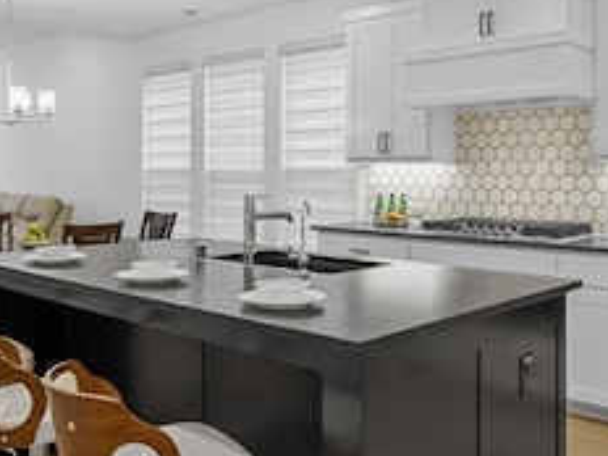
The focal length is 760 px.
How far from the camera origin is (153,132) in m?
8.07

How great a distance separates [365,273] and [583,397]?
2.00 m

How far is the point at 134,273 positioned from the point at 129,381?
0.77 meters

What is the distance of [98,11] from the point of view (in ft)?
23.1

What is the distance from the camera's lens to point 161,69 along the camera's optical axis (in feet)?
25.9

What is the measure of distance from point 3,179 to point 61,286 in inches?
308

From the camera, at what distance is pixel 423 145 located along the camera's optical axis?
5.30 meters

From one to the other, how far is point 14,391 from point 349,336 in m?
1.20

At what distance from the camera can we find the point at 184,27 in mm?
7616

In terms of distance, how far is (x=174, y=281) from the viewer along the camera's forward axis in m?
2.58

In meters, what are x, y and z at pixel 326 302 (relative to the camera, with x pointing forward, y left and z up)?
(2.25, -0.06, -0.22)

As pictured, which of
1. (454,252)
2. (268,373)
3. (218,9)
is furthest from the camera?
(218,9)

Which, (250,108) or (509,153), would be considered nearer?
(509,153)

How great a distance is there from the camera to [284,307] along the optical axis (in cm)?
213

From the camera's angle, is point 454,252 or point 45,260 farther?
point 454,252

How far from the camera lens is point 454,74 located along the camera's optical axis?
189 inches

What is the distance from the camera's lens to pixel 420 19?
4.97 metres

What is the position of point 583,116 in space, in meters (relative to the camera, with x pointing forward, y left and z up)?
(4.78, -1.74, 0.71)

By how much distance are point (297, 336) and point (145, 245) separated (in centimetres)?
210

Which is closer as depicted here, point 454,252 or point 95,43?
point 454,252

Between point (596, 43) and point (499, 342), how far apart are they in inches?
106

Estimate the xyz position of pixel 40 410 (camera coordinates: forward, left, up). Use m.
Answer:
(2.24, 0.78, -0.53)

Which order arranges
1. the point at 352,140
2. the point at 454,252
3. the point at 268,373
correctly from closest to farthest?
the point at 268,373 < the point at 454,252 < the point at 352,140
